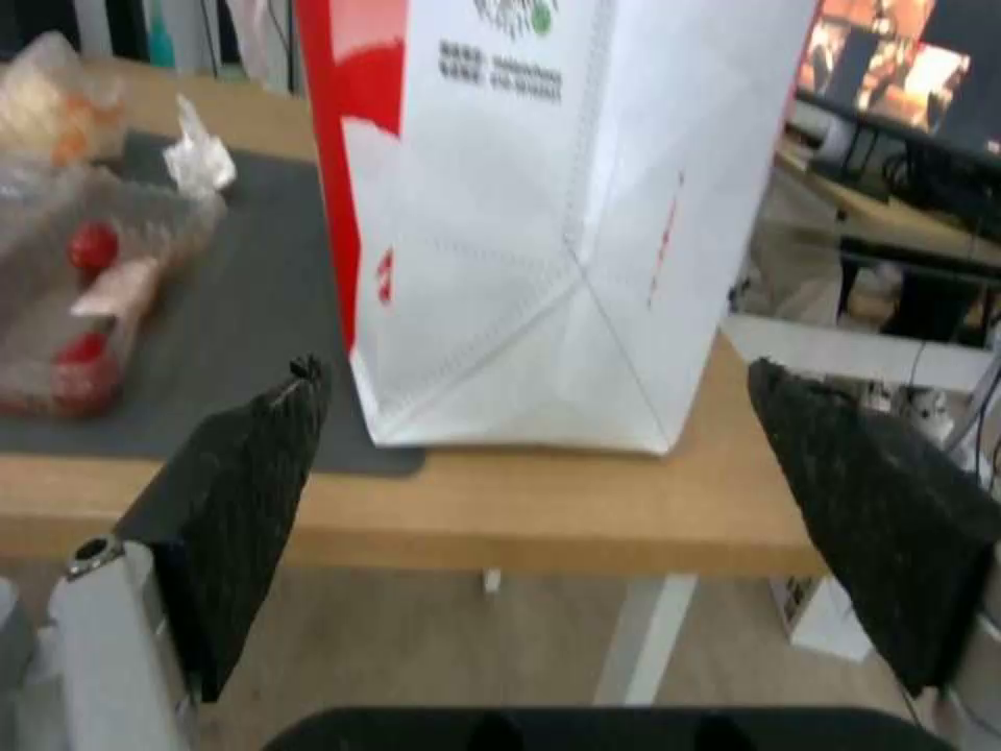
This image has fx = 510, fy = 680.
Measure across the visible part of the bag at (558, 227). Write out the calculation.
Real span ≈ 25.0 cm
Edge pixels: (330, 227), (751, 227)
Apparent span = 751 - 330 = 421 px
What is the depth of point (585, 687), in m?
1.187
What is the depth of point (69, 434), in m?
0.273
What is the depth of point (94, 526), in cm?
25.1
